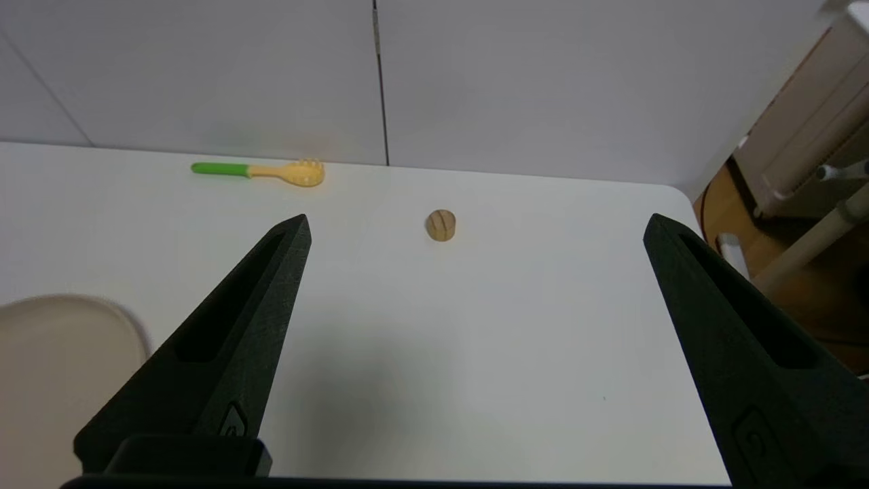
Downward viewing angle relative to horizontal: 54°
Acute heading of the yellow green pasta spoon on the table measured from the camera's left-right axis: 2°
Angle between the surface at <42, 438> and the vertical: 89°
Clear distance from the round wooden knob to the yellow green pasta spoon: 5.8 inches
